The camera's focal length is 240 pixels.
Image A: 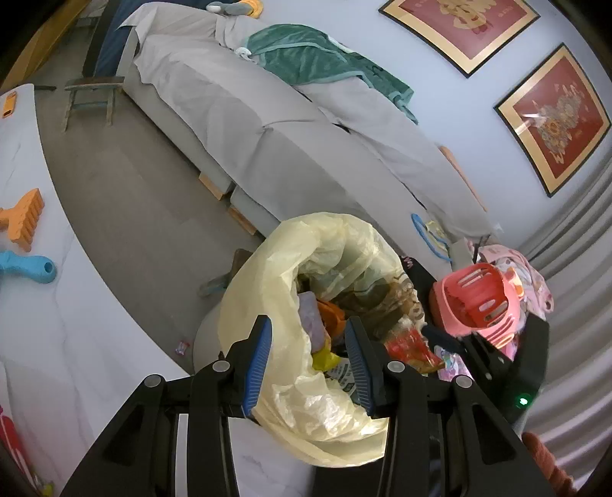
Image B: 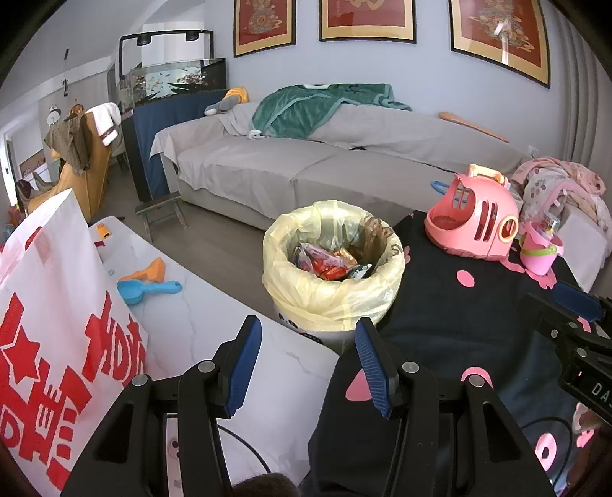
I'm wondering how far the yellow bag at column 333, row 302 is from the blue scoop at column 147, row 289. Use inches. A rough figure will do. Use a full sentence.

The distance from the blue scoop at column 147, row 289 to the yellow bag at column 333, row 302 is 16 in.

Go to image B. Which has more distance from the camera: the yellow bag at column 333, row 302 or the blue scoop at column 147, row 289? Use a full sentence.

For the blue scoop at column 147, row 289 versus the yellow bag at column 333, row 302, the deeper object is the blue scoop.

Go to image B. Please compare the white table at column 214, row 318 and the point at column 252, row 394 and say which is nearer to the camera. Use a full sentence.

Between the white table at column 214, row 318 and the point at column 252, row 394, the lens is nearest to the point at column 252, row 394.

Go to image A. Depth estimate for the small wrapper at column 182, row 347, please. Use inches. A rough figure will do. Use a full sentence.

The camera sees the small wrapper at column 182, row 347 at a depth of 21 in.

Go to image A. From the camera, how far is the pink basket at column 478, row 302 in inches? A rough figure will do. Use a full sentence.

The range from the camera to the pink basket at column 478, row 302 is 17 in.

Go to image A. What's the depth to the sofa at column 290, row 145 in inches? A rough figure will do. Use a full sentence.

In camera coordinates, the sofa at column 290, row 145 has a depth of 25 in.

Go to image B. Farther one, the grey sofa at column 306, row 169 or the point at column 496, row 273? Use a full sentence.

Between the point at column 496, row 273 and the grey sofa at column 306, row 169, the one that lies farther from the camera is the grey sofa at column 306, row 169.

